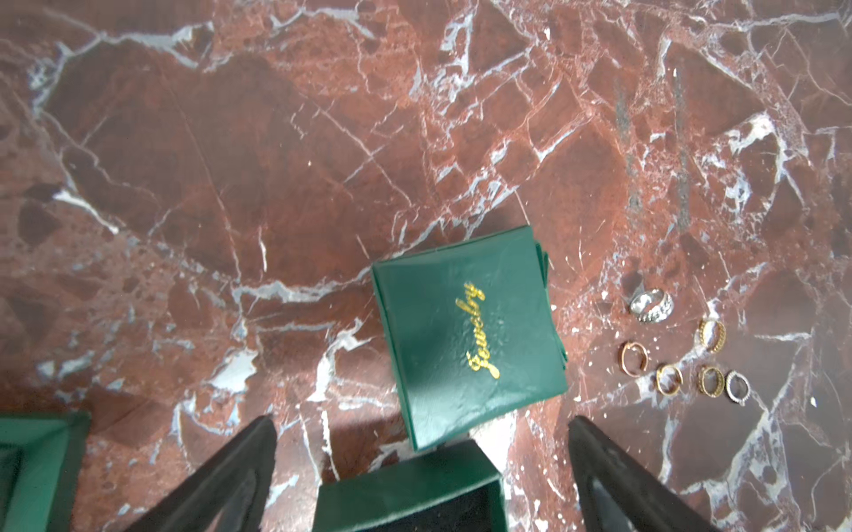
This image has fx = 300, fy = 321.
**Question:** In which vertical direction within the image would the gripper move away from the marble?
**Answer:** down

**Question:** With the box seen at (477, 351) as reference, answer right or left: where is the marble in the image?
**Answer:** left

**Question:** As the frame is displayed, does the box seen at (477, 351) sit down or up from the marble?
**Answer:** down

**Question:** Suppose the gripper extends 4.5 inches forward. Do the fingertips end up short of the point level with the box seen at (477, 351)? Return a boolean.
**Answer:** false

